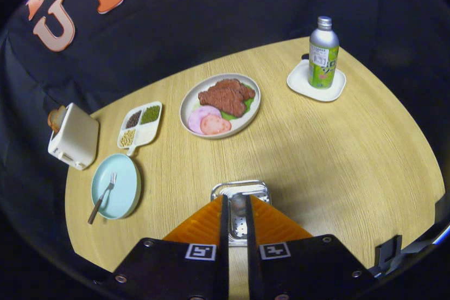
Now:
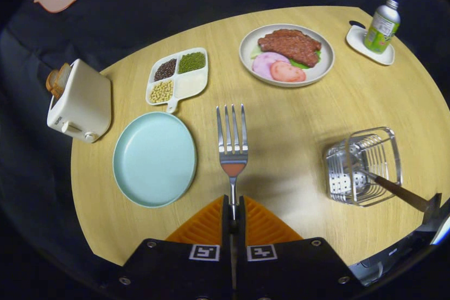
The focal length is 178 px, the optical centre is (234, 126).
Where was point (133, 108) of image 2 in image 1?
[110, 147]
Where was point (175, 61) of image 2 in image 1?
[140, 112]
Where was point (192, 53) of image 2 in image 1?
[153, 107]
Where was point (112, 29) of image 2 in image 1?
[102, 75]
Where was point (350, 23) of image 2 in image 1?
[303, 57]
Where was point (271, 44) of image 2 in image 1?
[207, 98]
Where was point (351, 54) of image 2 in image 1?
[288, 96]
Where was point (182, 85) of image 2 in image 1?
[140, 134]
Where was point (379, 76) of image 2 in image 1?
[316, 116]
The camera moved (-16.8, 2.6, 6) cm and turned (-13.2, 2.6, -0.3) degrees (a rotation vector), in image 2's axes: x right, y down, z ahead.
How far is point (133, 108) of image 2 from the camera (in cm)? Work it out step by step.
In image 1: (110, 147)
Lens distortion: too large to triangulate
Estimated depth ≈ 41.3 cm
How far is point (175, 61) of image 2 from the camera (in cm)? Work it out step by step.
In image 1: (140, 112)
Lens distortion: too large to triangulate
Estimated depth ≈ 42.1 cm
